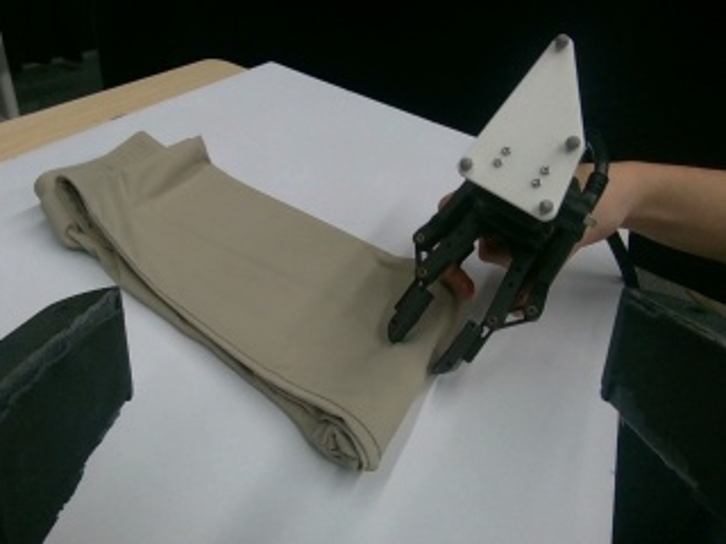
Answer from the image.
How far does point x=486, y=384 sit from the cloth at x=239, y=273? approximately 18.3 cm
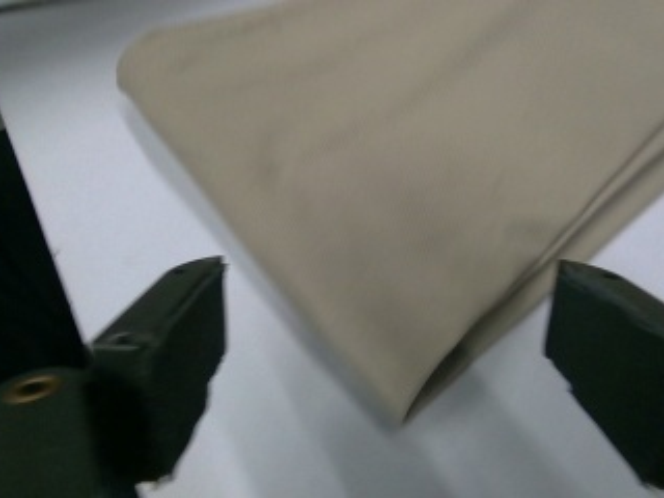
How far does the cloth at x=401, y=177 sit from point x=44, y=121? approximately 17.7 cm
